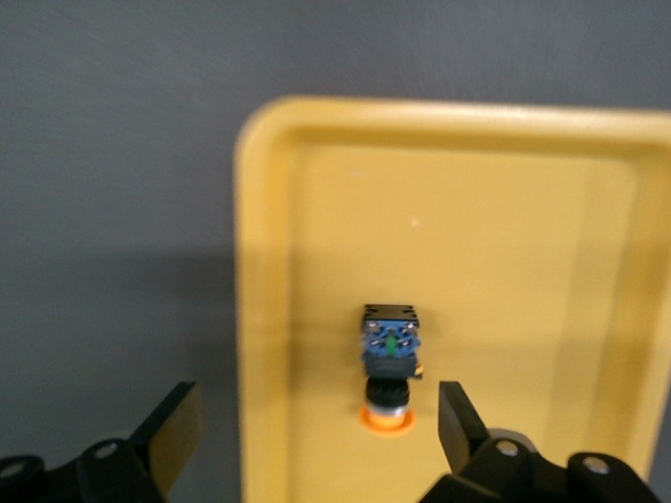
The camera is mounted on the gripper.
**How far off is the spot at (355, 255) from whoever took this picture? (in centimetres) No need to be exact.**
Looks like 27 cm.

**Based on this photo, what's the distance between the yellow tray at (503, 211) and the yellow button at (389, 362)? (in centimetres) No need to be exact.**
I'd say 12 cm.

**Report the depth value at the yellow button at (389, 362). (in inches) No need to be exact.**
Approximately 10 in.

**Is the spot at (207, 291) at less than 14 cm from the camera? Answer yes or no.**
No.

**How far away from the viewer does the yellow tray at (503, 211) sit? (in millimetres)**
Close to 256 mm.

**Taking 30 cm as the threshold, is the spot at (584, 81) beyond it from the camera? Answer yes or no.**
No.

